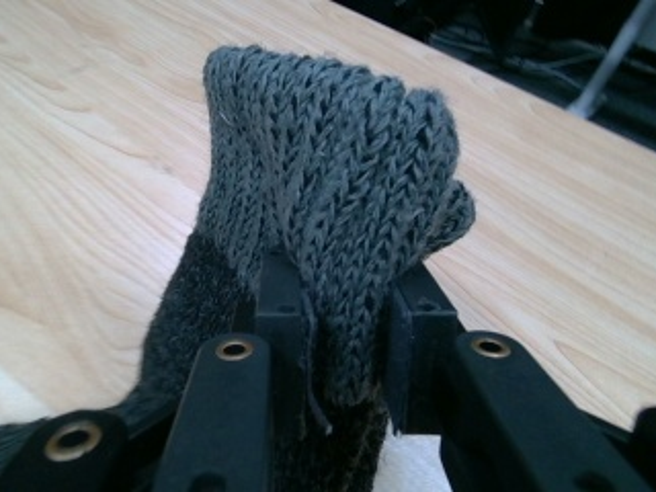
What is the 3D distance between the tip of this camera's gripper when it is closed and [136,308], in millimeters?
125

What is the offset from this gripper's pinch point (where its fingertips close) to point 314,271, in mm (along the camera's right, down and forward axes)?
(-5, -1, -21)

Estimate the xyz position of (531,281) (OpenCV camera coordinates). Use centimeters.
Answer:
(10.3, 1.8, 23.1)

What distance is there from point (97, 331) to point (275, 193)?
5.22 inches

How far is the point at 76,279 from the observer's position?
0.203 metres

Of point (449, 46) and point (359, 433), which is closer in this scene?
point (359, 433)

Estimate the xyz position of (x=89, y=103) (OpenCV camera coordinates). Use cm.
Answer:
(-15.9, -9.5, 28.5)

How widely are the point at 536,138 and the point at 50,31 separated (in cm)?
37.3

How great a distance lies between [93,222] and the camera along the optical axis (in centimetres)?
22.5

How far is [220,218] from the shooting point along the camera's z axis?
136 mm

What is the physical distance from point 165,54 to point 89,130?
99 mm

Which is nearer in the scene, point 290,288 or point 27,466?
point 27,466

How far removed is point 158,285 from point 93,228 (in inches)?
2.07

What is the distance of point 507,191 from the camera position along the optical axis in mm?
272

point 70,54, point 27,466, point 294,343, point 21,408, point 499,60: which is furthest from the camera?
point 499,60

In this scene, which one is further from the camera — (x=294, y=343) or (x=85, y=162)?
(x=85, y=162)

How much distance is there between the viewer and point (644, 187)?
287mm

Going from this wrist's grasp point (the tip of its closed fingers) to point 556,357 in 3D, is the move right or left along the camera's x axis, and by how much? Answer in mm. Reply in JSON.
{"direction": "right", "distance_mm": 101}

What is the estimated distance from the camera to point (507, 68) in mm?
1654

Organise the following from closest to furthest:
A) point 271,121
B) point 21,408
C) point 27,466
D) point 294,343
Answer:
point 27,466, point 294,343, point 271,121, point 21,408

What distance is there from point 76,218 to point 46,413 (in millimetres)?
102

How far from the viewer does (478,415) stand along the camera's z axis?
0.207 feet

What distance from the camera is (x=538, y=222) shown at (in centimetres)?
25.8

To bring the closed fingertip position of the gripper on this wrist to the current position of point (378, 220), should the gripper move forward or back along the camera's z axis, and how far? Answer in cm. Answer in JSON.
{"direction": "back", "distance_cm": 2.5}

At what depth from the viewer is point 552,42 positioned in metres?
1.786

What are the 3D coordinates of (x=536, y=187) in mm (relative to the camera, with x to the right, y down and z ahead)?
(125, -35, 277)

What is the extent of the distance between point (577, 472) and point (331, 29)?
38.8 centimetres
